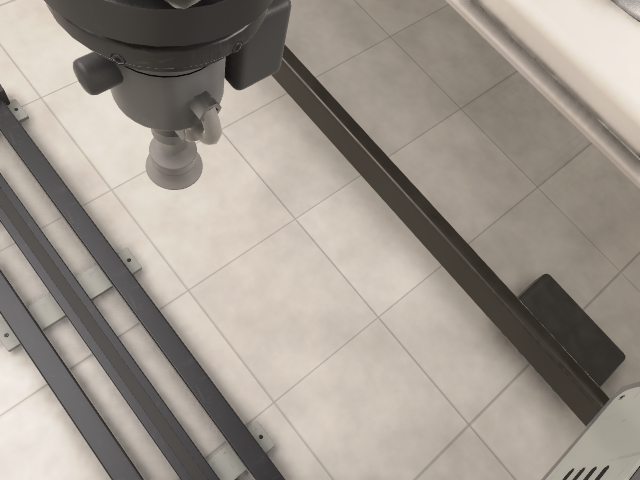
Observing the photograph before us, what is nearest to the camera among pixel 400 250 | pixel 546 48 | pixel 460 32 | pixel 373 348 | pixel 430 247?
pixel 546 48

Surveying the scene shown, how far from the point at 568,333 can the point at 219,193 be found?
86.5 centimetres

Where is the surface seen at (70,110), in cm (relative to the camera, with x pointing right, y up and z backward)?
(-59.4, 30.8, -136.6)

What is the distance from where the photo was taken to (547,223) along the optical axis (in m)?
1.49

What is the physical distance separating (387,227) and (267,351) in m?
0.42

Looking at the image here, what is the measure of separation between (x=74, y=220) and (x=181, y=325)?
31.8 cm

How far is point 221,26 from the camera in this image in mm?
144

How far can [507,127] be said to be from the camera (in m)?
1.60

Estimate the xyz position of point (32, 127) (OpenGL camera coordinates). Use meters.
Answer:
(-0.667, 0.261, -1.329)

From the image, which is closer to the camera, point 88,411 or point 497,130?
point 88,411

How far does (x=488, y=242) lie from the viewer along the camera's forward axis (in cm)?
143.4

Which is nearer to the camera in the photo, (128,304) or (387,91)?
(128,304)

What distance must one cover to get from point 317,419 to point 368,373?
149mm

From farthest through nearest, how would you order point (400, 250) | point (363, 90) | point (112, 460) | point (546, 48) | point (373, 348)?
point (363, 90)
point (400, 250)
point (373, 348)
point (112, 460)
point (546, 48)

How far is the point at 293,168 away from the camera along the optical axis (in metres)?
1.42

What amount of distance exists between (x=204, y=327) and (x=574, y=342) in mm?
826

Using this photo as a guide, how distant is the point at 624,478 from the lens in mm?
212

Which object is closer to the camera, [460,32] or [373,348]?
[373,348]

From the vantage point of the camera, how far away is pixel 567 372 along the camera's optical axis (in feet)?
3.43

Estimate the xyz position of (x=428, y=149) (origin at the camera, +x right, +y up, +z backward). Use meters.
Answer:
(0.287, 0.240, -1.518)

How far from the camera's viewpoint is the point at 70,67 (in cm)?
141.5

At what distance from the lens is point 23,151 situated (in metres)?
1.26

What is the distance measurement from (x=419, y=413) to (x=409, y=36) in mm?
1065
